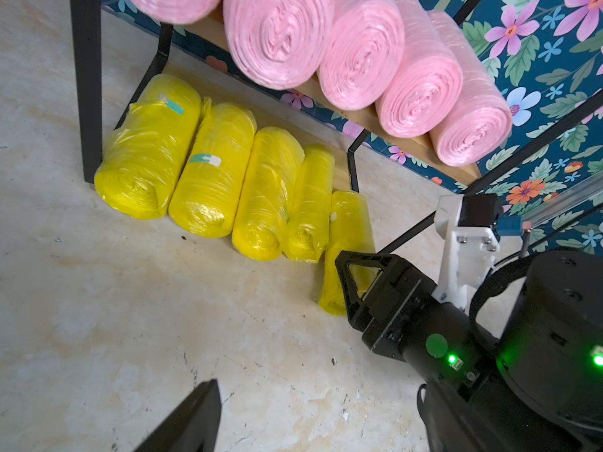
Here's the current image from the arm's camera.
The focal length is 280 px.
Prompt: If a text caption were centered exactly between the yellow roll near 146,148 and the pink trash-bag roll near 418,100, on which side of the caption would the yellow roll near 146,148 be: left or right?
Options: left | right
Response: left

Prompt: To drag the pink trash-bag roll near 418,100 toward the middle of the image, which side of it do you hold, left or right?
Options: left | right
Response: left

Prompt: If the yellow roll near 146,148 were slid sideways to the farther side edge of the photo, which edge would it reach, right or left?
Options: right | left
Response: right

